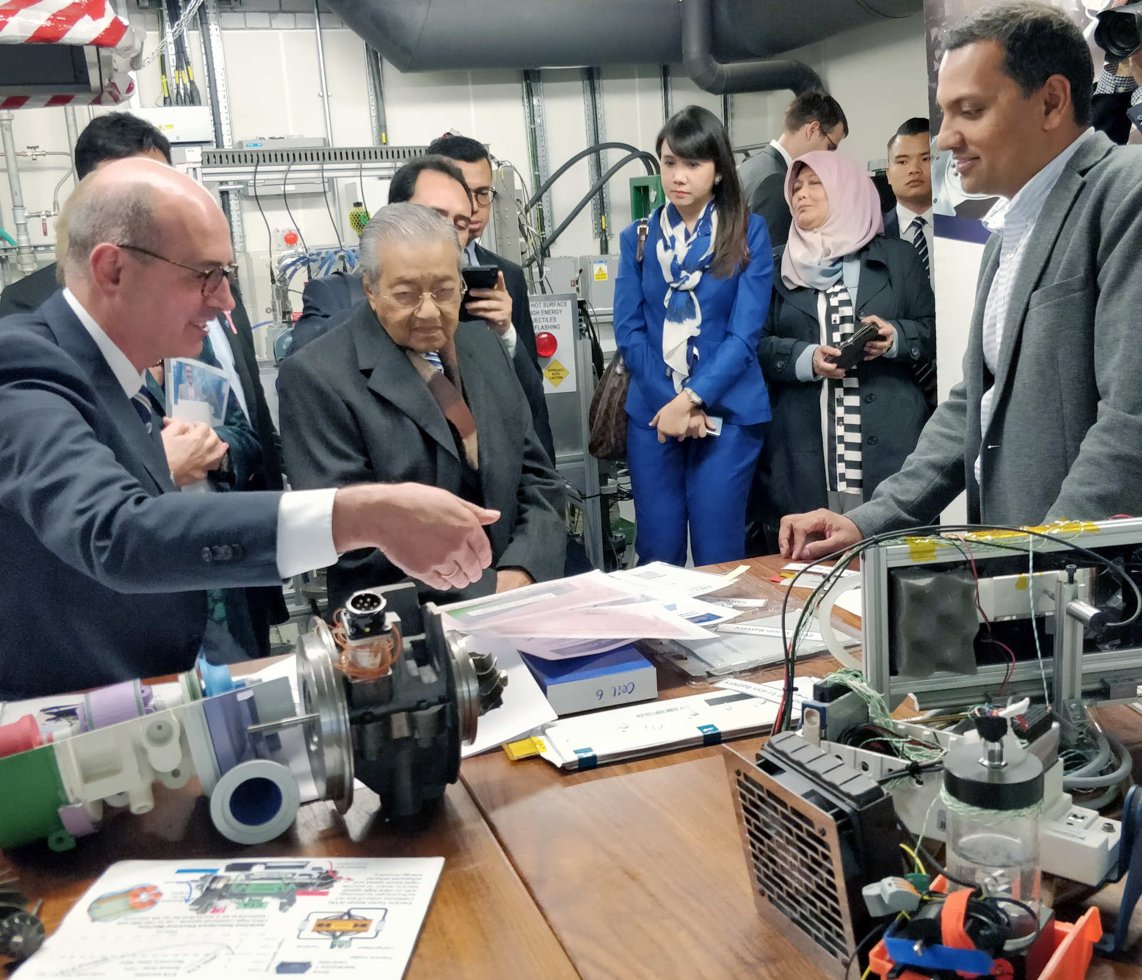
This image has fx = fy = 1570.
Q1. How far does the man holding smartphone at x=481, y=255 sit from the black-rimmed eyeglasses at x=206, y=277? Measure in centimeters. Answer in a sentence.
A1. The direct distance between the black-rimmed eyeglasses at x=206, y=277 and the man holding smartphone at x=481, y=255 works out to 117 centimeters.

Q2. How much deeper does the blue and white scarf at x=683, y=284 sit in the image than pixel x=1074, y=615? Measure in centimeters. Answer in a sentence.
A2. The additional distance from the camera to the blue and white scarf at x=683, y=284, beyond pixel x=1074, y=615, is 158 centimeters.

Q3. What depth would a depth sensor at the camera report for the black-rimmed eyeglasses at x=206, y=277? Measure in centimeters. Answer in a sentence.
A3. Judging by eye, the black-rimmed eyeglasses at x=206, y=277 are 196 centimeters from the camera.

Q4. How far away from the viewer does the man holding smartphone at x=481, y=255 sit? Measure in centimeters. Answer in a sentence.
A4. The man holding smartphone at x=481, y=255 is at a depth of 308 centimeters.

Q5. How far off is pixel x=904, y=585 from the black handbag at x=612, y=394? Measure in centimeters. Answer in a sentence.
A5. The black handbag at x=612, y=394 and pixel x=904, y=585 sit about 175 centimeters from each other.

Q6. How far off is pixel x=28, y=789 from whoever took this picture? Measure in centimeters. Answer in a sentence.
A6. In this image, the depth of pixel x=28, y=789 is roughly 163 centimeters.

